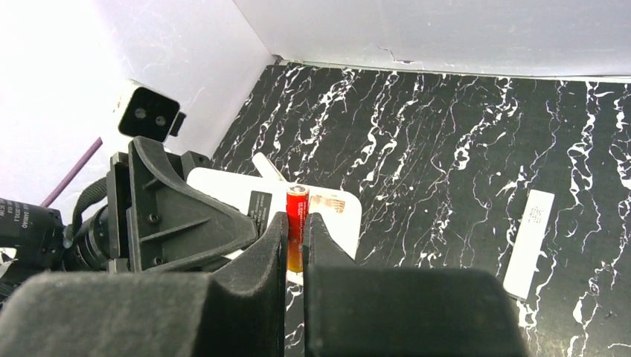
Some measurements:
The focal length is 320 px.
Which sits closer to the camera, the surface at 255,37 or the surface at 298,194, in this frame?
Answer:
the surface at 298,194
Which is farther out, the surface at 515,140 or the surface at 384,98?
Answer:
the surface at 384,98
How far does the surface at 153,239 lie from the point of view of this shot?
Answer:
20.4 cm
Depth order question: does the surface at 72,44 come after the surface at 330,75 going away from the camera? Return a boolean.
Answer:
false
